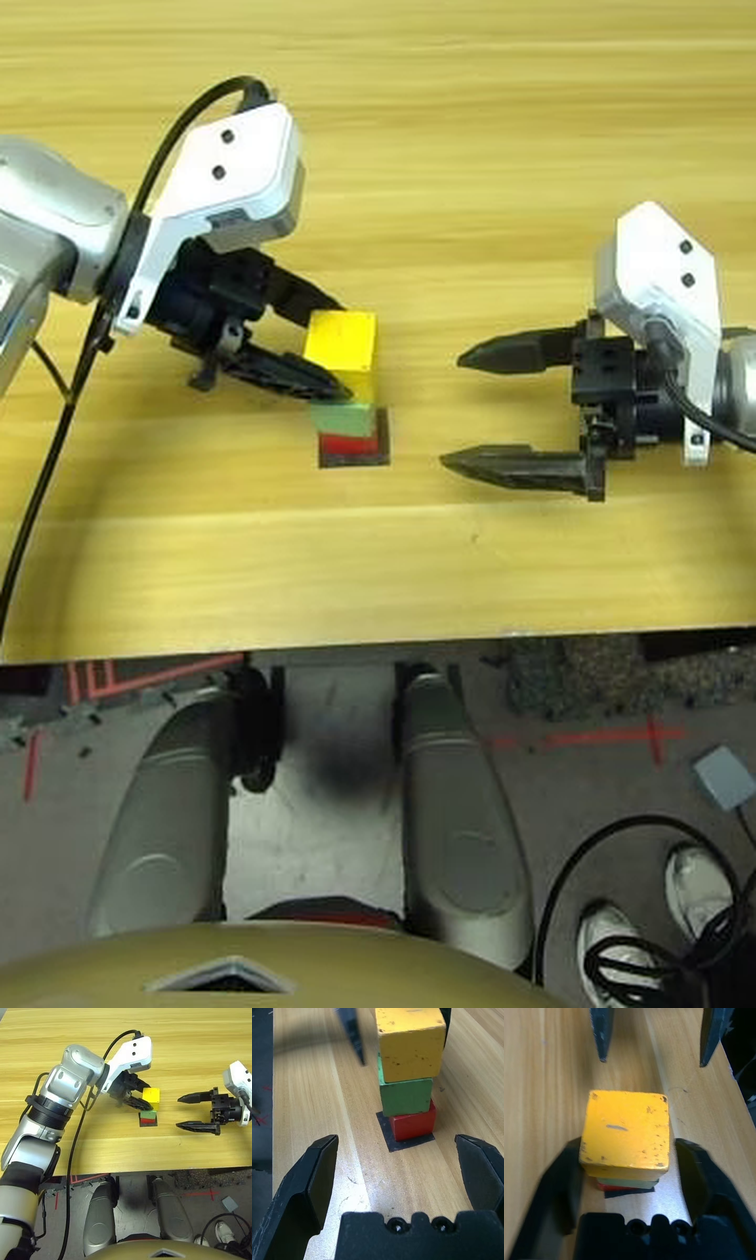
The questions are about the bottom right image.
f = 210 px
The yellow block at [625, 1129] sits 10 centimetres from the camera.
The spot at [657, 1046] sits 27 centimetres from the camera.
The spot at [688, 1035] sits 28 centimetres from the camera.
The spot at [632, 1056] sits 26 centimetres from the camera.
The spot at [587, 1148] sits 9 centimetres from the camera.
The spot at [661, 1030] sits 28 centimetres from the camera.
